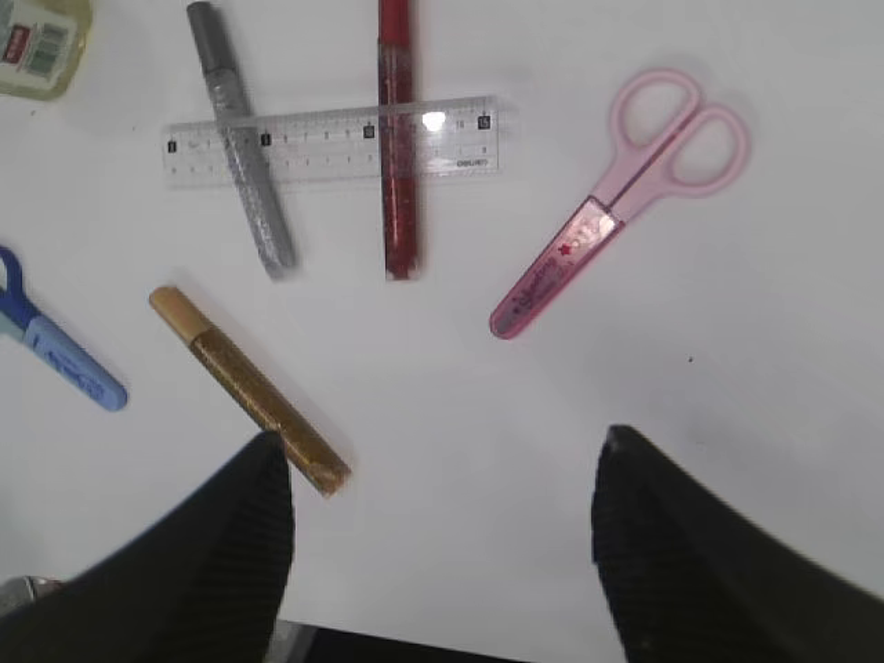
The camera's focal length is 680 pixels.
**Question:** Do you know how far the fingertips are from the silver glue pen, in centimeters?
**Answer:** 22.1 centimeters

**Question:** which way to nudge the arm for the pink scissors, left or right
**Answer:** right

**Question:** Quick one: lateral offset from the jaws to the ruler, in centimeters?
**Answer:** 4.6 centimeters to the left

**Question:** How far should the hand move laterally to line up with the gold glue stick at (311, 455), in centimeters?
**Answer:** 5.6 centimeters to the left

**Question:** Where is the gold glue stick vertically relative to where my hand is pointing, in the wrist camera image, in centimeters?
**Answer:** 11.9 centimeters down

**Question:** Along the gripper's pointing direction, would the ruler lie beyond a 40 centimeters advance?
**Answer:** nope

